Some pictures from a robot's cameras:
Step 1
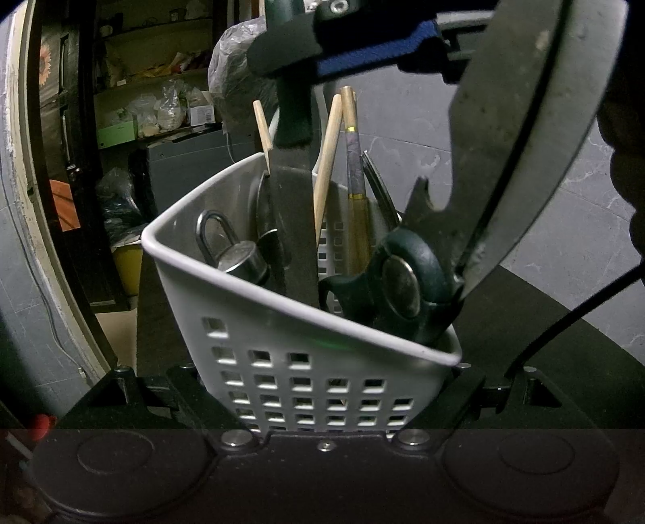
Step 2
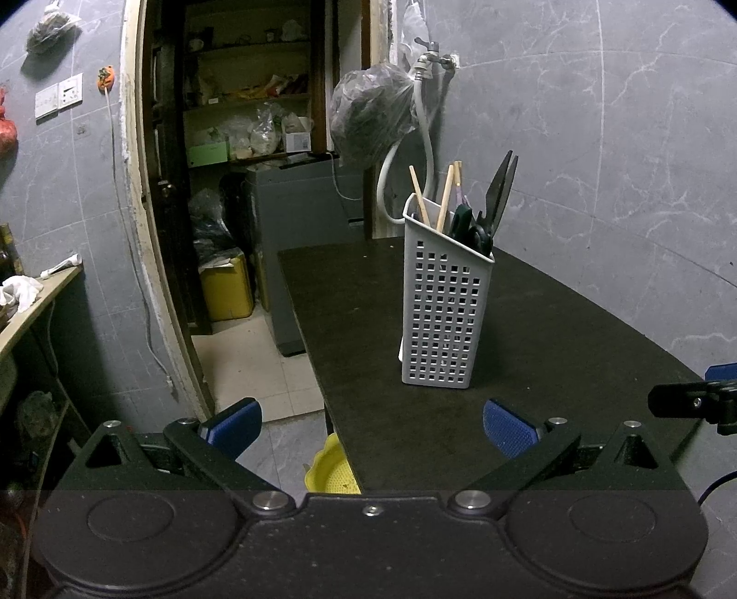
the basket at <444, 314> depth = 11.8 inches
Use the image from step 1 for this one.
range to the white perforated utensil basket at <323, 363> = 2.9 inches
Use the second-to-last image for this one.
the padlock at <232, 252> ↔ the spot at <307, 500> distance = 2.7 inches
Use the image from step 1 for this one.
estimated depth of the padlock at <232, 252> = 3.4 inches
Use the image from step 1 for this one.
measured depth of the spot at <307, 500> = 1.6 inches
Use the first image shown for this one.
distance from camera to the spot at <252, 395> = 3.3 inches
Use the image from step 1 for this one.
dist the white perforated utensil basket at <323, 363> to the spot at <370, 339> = 0.6 inches
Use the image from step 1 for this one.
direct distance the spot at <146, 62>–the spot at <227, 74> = 59.7 inches
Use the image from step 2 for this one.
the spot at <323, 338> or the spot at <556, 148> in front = the spot at <323, 338>
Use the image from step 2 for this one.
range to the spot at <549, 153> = 21.1 inches
